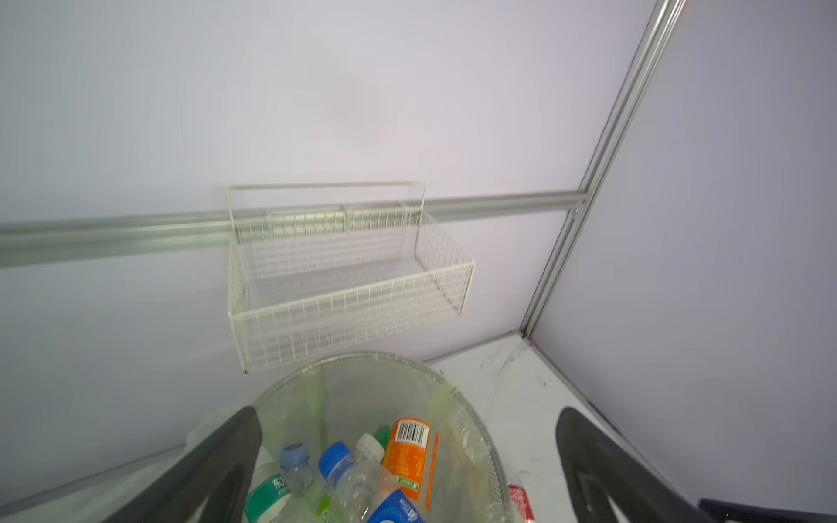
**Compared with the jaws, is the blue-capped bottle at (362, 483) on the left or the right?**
Left

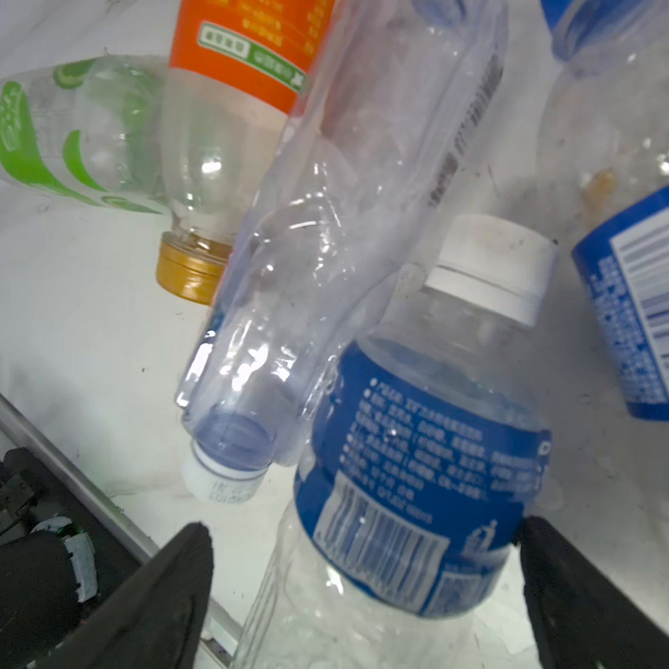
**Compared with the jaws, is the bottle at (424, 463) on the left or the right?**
Right

